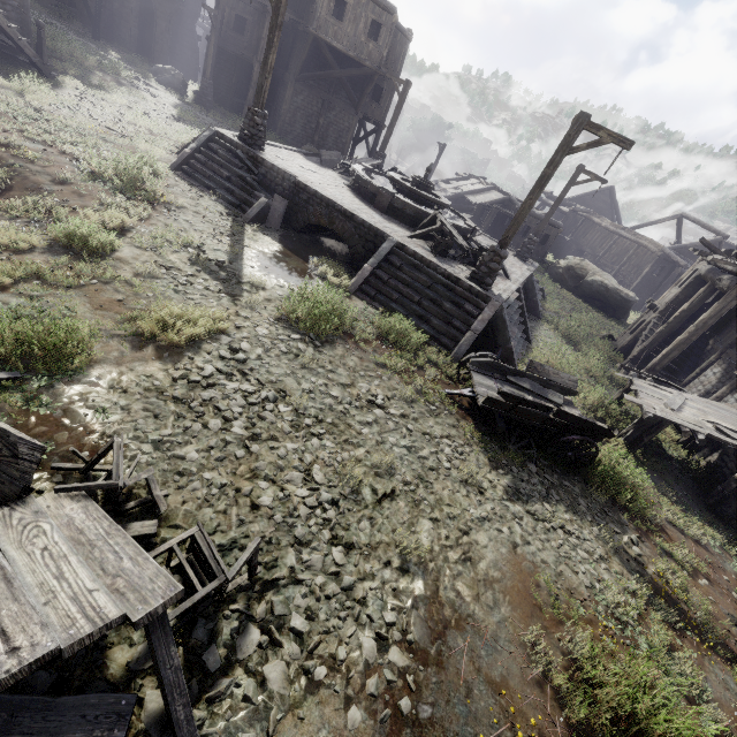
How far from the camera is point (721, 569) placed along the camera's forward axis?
7.65 meters

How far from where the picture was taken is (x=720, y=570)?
7602 millimetres

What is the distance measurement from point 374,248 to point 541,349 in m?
7.55

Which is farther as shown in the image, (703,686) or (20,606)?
(703,686)

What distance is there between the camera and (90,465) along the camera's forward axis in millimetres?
4004

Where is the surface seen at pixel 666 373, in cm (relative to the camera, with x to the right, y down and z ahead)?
(1256, 22, 1555)

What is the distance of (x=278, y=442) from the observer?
5.50 meters

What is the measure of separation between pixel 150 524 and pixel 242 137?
14200mm

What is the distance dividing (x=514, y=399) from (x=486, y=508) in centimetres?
234

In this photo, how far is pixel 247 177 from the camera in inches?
492

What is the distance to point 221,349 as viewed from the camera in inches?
260

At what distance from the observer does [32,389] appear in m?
4.51

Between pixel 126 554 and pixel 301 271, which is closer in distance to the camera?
pixel 126 554

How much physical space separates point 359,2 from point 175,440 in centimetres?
2841

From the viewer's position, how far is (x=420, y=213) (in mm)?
13961

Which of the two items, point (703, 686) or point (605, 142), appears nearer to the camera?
point (703, 686)

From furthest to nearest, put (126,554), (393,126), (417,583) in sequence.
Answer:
(393,126) → (417,583) → (126,554)

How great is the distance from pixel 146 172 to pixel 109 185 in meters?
1.21

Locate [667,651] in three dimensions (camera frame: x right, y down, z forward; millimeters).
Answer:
(4238, 4010, 5227)

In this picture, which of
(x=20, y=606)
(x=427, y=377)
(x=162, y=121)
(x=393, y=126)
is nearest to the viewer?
(x=20, y=606)

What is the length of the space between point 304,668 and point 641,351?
17346 millimetres

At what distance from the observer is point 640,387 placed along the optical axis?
36.1 ft

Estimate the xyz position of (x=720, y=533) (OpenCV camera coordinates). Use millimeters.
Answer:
(8376, 3934, 8773)
